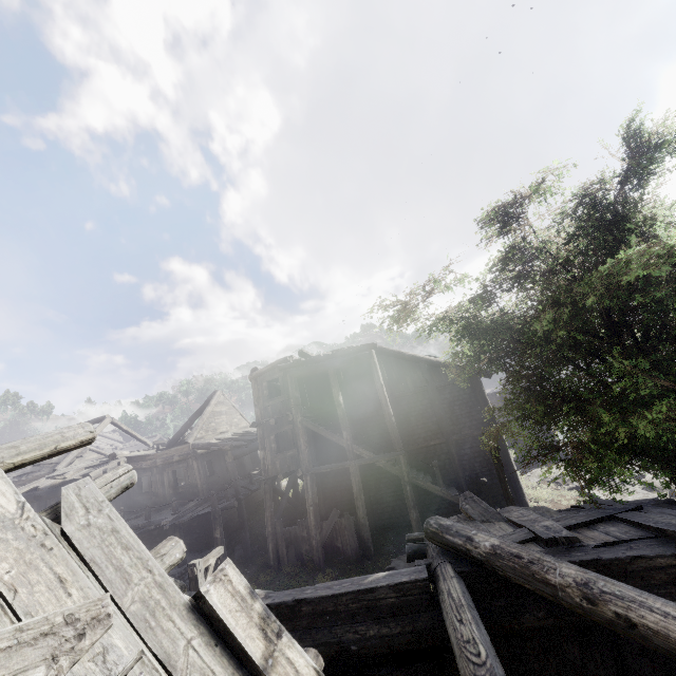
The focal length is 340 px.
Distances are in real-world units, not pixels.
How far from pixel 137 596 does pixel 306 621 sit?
352 cm

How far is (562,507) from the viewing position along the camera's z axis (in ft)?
58.6

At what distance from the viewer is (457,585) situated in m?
4.28

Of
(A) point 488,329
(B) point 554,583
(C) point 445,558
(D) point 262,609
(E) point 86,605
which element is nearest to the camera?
(E) point 86,605

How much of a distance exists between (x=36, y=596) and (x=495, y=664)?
3766 mm

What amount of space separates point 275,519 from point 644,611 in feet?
55.0

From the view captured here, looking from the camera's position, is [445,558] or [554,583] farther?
[445,558]

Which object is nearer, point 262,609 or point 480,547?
point 262,609

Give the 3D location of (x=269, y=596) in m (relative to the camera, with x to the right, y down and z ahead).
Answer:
(-1.04, 3.95, 5.18)

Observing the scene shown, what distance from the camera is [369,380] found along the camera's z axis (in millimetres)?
19500

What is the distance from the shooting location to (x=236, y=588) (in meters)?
2.76

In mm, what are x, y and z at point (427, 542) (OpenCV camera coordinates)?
(1714, 3926, 6492)

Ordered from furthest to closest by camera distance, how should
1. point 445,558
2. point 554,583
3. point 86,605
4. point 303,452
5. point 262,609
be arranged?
point 303,452 → point 445,558 → point 554,583 → point 262,609 → point 86,605

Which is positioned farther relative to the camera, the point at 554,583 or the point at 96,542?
the point at 554,583

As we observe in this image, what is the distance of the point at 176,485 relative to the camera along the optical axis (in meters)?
19.4

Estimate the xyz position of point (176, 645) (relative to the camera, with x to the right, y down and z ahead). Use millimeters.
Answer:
(-1093, 2089, 2293)

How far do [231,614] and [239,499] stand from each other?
17.5 meters

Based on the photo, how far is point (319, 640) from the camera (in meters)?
4.79

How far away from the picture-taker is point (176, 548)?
2.88 meters

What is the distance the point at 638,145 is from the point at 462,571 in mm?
10363

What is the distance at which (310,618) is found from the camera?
488 centimetres

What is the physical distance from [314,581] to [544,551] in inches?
513

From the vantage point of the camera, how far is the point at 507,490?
13.6 metres
